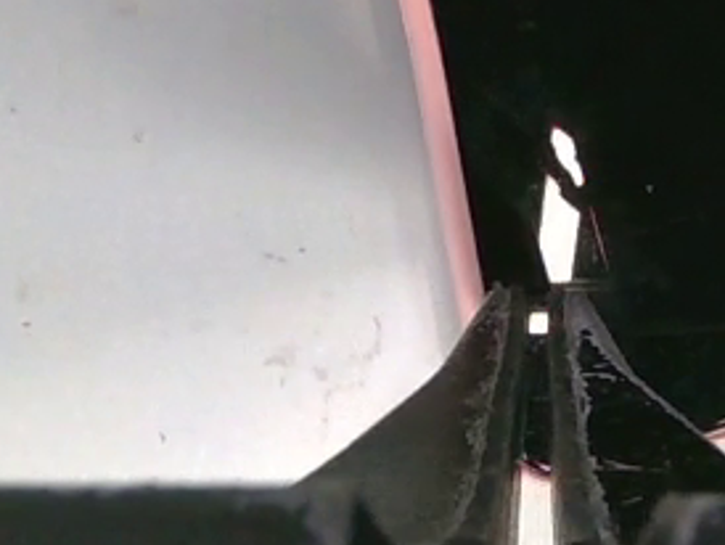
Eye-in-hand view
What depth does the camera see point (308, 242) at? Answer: 6 in
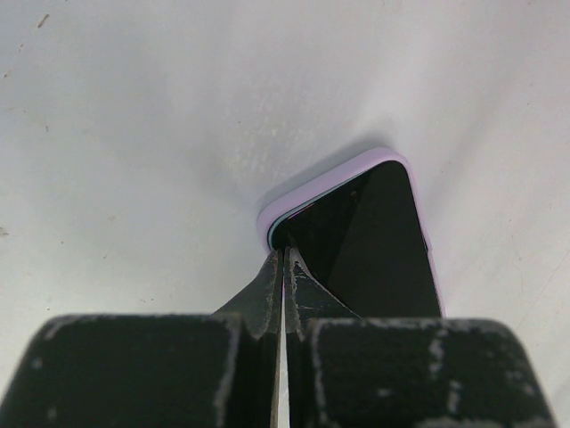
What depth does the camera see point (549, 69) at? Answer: 6 in
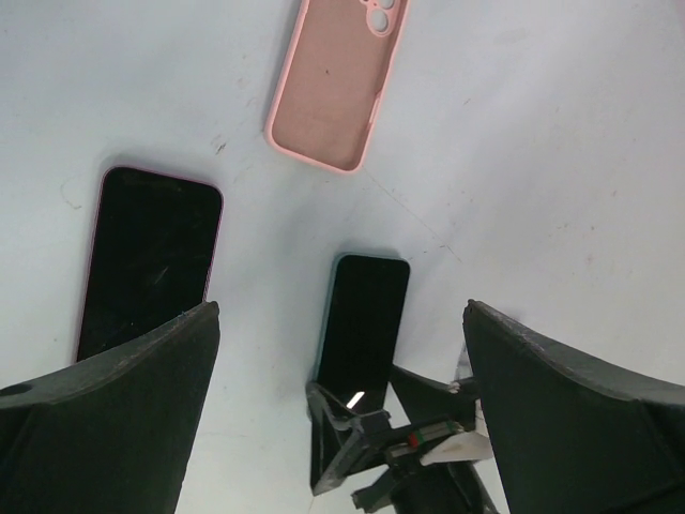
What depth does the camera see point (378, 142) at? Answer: 13 in
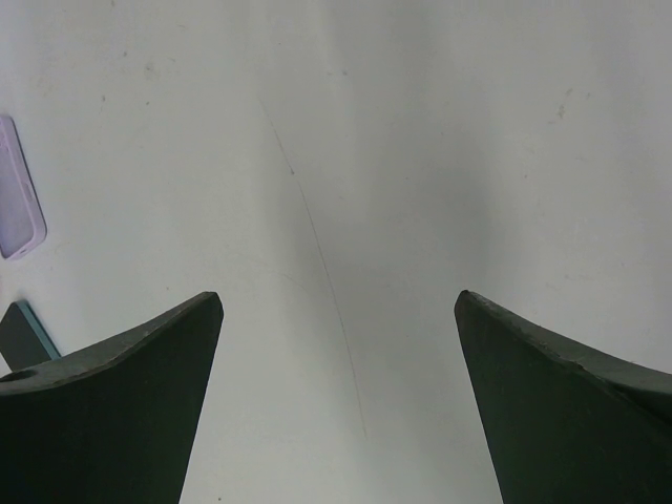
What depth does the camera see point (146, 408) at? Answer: 4 in
